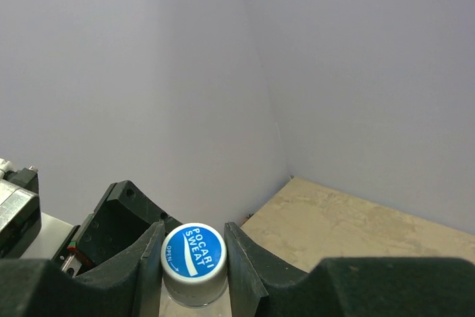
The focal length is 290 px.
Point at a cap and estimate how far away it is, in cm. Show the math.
Position in the image: (193, 253)
Edge pixels: (163, 266), (226, 264)
Apparent span = √((226 − 163)² + (266 − 264)²) = 63 px
Physical span ≈ 2.5 cm
Distance = focal length × physical span / apparent span = 290 × 2.5 / 63 = 11.5 cm
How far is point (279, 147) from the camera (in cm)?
94.6
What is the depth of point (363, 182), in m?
0.780
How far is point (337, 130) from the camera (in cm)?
75.2
